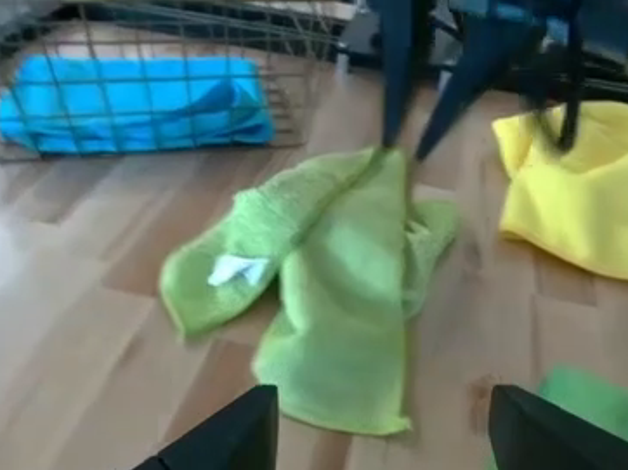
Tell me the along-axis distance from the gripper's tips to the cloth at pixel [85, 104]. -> 0.361 metres.
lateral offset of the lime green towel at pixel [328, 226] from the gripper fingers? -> 0.019 metres to the left.
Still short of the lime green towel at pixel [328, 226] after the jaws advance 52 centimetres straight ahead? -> No.
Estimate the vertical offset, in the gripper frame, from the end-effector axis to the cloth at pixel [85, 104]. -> 0.061 metres up.
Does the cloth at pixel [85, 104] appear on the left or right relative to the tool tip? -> Left.
